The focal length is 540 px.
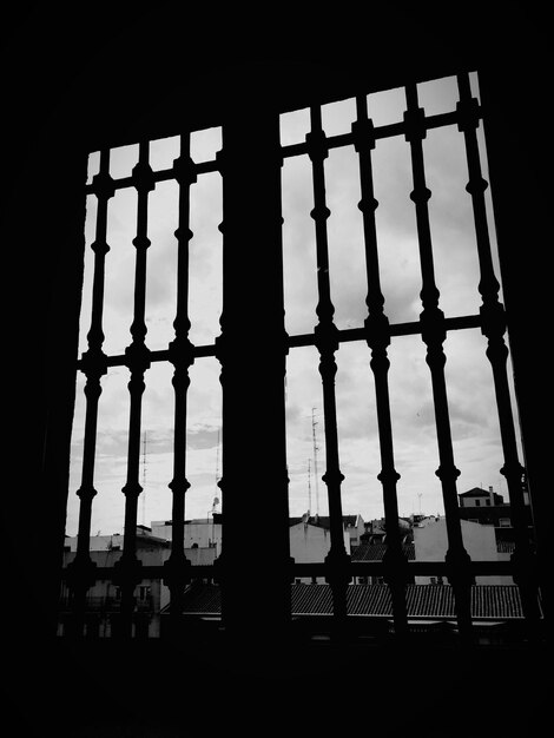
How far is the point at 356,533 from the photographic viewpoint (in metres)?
34.6

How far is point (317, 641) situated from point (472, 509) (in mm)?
33789

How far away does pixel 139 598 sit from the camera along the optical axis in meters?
22.2

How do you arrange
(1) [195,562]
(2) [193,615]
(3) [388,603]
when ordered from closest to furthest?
(2) [193,615]
(1) [195,562]
(3) [388,603]

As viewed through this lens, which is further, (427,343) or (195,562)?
(195,562)

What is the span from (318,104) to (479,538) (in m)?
16.8

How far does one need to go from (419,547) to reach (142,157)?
19.6m

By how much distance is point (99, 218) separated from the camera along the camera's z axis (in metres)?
2.94

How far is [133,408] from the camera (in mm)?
2584

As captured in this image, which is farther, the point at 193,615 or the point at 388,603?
the point at 388,603

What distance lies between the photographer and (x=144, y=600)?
22.1m

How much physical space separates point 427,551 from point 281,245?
65.0 ft

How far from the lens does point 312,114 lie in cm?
274

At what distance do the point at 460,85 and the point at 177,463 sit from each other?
2215mm

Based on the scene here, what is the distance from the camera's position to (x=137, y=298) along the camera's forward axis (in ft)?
9.05

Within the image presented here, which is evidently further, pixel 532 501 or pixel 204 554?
pixel 204 554

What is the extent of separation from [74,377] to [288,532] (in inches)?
52.4

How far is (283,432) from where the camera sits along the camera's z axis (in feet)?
7.75

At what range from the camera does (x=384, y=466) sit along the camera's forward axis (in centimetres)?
225

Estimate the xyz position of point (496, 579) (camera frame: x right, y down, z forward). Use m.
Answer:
(12.14, 11.62, 29.94)

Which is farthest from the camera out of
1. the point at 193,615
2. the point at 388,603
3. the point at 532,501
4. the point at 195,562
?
the point at 388,603

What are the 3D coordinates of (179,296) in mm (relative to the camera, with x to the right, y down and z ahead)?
(-481, -359, 2684)

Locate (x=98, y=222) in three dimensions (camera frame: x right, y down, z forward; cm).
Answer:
(-96, -79, 293)
